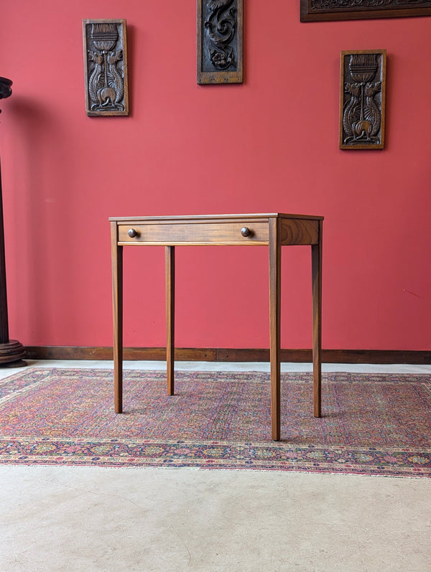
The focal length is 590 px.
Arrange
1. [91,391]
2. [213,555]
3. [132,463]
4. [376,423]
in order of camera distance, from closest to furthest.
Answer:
[213,555] → [132,463] → [376,423] → [91,391]

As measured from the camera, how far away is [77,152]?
11.2 feet

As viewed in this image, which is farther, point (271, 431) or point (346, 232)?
point (346, 232)

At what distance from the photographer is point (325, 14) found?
10.4 feet

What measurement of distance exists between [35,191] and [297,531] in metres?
2.64

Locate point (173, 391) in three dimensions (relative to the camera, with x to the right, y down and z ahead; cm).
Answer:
(-19, 47, 266)

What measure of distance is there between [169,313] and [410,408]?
3.59ft

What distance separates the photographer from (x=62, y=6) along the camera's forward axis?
3352 mm

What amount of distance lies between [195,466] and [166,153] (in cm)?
201

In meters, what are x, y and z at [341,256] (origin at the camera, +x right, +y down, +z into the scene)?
(0.69, -0.16, 3.26)

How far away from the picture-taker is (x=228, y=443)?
2.02 meters

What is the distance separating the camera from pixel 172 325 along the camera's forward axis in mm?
2666

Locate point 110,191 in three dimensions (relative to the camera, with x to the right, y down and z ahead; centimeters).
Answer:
(-60, -54, 339)

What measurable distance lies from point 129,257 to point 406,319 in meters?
1.58

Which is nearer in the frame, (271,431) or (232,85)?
(271,431)

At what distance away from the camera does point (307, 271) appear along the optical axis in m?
3.29

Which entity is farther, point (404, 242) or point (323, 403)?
point (404, 242)

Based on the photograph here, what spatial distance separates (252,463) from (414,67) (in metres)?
2.34

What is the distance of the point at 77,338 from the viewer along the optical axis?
347cm

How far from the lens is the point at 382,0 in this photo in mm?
3127

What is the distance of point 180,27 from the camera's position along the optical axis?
10.7ft

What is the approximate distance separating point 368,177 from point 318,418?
1498 millimetres

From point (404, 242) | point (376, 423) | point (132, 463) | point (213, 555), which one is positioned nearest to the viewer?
point (213, 555)
